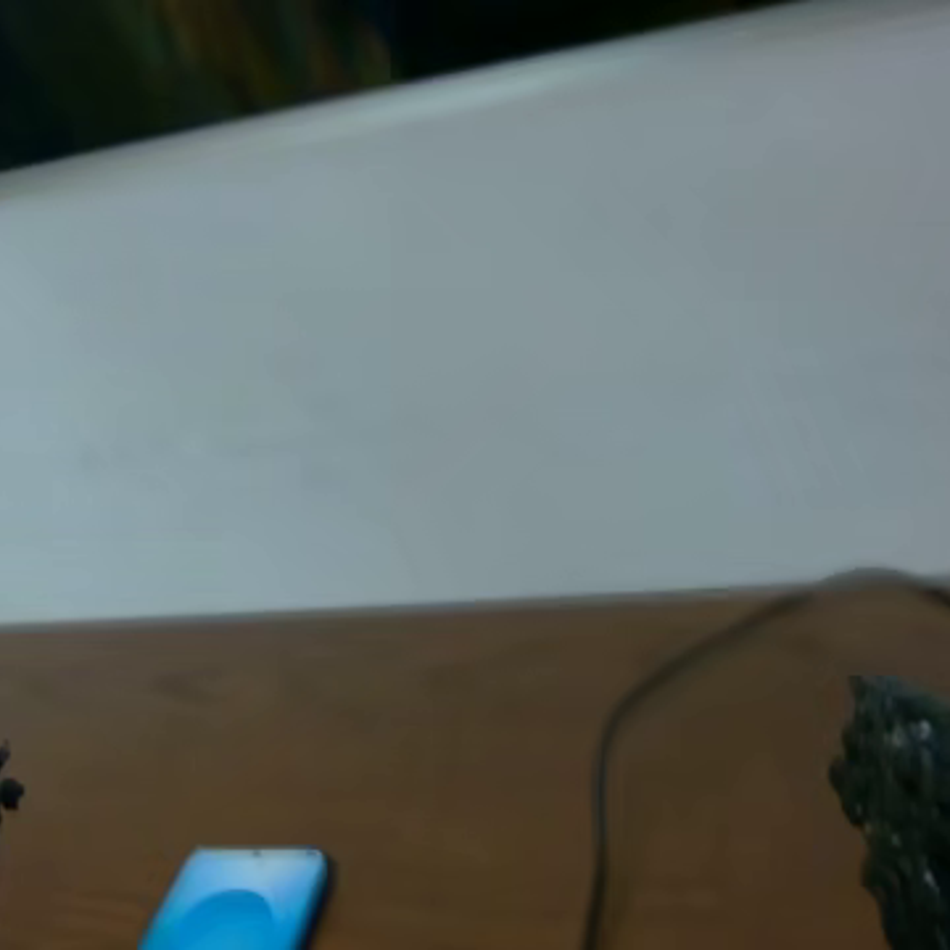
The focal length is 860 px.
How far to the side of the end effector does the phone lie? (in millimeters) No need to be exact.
63 millimeters to the left.
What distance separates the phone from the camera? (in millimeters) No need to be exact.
387 millimeters.
